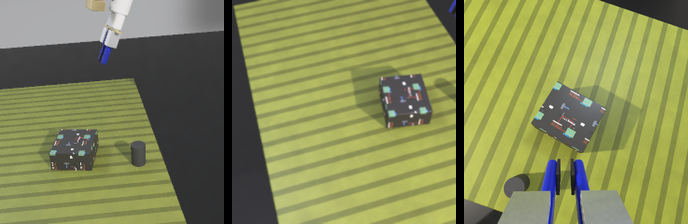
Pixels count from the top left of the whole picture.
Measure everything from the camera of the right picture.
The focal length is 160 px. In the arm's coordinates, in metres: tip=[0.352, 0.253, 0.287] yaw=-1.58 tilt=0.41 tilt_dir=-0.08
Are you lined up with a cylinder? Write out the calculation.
Cylinder: pixel (516, 184)
Going straight down, the gripper lands at: (561, 159)
Error right in the image ≈ -0.092 m
Error up in the image ≈ -0.047 m
Image right, in the arm's axes = (cos(yaw), sin(yaw)) = (cos(-1.58), sin(-1.58)) = (-0.009, -1.000)
Image up, in the arm's axes = (-sin(yaw), cos(yaw)) = (1.000, -0.009)
Move = error right × image right + error up × image up = -0.092 × (-0.009, -1.000) + (-0.047) × (1.000, -0.009) = (-0.046, 0.092) m
Target = tip + move = (0.352, 0.253) + (-0.046, 0.092) = (0.306, 0.345) m
Length of the move = √((-0.046)² + 0.092²) = 0.103 m
Lined up (within 0.02 m)? 0.103 ≥ 0.02, so no
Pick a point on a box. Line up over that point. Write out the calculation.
Box: pixel (569, 117)
Going straight down, the gripper lands at: (561, 159)
Error right in the image ≈ 0.015 m
Error up in the image ≈ 0.094 m
Image right, in the arm's axes = (cos(yaw), sin(yaw)) = (cos(-1.58), sin(-1.58)) = (-0.009, -1.000)
Image up, in the arm's axes = (-sin(yaw), cos(yaw)) = (1.000, -0.009)
Move = error right × image right + error up × image up = 0.015 × (-0.009, -1.000) + 0.094 × (1.000, -0.009) = (0.094, -0.016) m
Target = tip + move = (0.352, 0.253) + (0.094, -0.016) = (0.446, 0.237) m
Length of the move = √(0.094² + (-0.016)²) = 0.095 m
Lined up before moving (within 0.02 m)? 0.095 ≥ 0.02, so no
